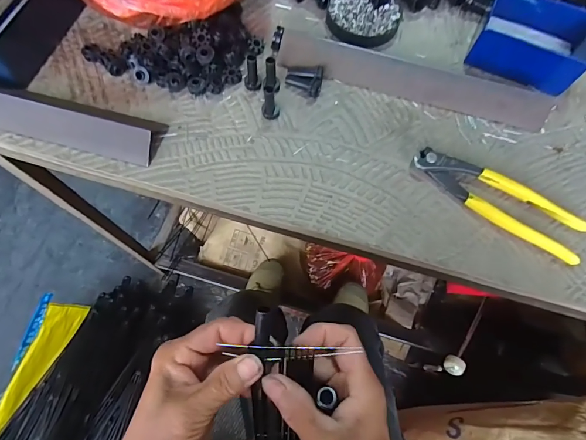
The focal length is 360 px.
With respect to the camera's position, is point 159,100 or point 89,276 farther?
point 89,276

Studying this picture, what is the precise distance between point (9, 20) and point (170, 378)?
1.185 feet

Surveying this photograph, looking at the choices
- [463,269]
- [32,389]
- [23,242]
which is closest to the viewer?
[463,269]

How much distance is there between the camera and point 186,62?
370 millimetres

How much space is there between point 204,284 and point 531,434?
85.7 cm

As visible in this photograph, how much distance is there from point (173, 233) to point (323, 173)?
786 mm

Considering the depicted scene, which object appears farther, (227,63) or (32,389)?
(32,389)

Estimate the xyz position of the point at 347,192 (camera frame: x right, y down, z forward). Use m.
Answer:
(0.052, -0.026, 0.343)

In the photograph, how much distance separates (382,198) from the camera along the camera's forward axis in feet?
1.123

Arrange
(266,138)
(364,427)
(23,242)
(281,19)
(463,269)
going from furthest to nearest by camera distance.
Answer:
(23,242) > (281,19) > (266,138) > (463,269) > (364,427)

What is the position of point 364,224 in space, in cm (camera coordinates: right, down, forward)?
(6.6, 0.4, 33.1)

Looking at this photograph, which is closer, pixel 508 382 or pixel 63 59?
pixel 63 59

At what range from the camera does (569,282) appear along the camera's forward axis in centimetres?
32.0

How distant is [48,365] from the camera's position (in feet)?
3.293

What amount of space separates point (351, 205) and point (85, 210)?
544 mm

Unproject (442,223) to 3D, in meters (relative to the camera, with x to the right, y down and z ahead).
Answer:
(0.139, 0.004, 0.335)

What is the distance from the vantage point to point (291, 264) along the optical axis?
1.026 metres

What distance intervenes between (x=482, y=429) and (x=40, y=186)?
2.756ft

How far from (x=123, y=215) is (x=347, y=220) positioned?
3.616 feet

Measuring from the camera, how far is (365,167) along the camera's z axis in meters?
0.354

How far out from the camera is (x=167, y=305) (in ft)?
3.252

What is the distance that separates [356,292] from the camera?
930 millimetres

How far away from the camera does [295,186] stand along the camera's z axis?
0.343m
